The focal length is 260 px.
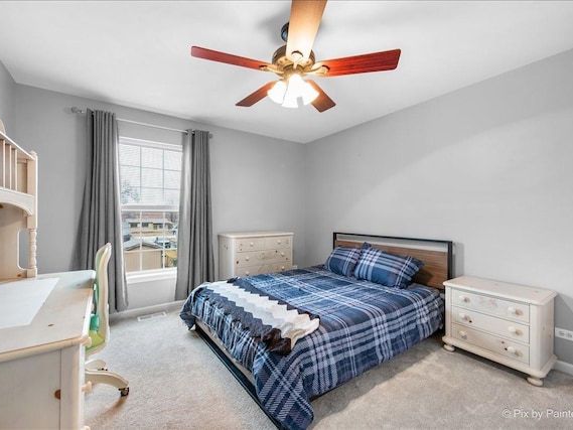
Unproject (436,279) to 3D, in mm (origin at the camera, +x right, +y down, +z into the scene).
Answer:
(1585, 686, 2873)

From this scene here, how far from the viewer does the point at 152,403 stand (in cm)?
172

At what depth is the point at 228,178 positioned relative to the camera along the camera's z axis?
3852 millimetres

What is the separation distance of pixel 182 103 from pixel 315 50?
1.69m

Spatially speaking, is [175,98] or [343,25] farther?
[175,98]

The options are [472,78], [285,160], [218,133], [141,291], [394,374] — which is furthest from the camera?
[285,160]

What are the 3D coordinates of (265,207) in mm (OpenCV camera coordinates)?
(-361, -116, 4260)

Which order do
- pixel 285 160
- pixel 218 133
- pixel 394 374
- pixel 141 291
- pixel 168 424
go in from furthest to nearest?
pixel 285 160 → pixel 218 133 → pixel 141 291 → pixel 394 374 → pixel 168 424

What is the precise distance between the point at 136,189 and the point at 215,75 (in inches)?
70.2

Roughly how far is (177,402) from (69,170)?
258 cm

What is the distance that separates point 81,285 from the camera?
153 cm

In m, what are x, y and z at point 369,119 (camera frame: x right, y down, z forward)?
(1.09, -1.28, 3.56)

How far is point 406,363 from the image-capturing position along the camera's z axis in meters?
2.28

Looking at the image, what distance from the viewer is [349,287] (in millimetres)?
2721

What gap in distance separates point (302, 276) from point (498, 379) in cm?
184

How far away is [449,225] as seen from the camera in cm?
285

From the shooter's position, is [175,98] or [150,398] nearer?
[150,398]

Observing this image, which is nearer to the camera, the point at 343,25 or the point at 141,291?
the point at 343,25

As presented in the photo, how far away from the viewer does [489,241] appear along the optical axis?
2.58 metres

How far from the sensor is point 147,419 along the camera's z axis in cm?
158

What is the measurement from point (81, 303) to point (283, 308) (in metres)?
1.30

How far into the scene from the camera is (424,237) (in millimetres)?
3047

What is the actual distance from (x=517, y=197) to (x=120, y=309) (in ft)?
13.7
